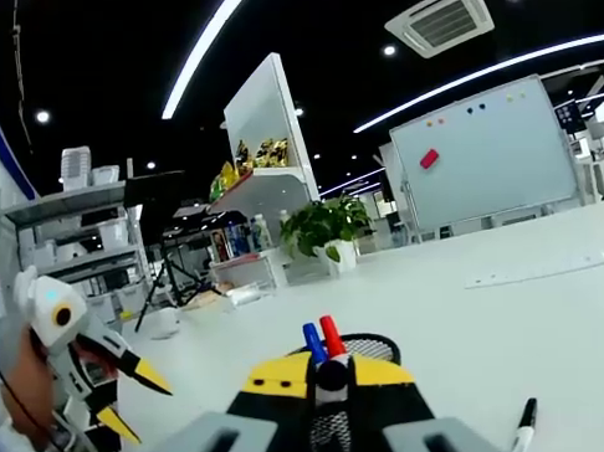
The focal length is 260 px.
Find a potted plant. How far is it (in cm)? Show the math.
Location: (323, 230)
Edge pixels: (288, 219), (353, 239)
Apparent size = sqrt((353 - 288)^2 + (239 - 219)^2) = 68 px
Actual size: about 27.1 cm
Depth = focal length * actual size / apparent size = 260 * 27.1 / 68 = 103.6 cm
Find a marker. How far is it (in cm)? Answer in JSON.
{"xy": [310, 329], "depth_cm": 18.6}
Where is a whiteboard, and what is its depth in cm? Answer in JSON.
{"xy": [500, 142], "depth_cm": 100.6}
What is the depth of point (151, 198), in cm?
100.4
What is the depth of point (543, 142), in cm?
85.9
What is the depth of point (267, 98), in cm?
139.8
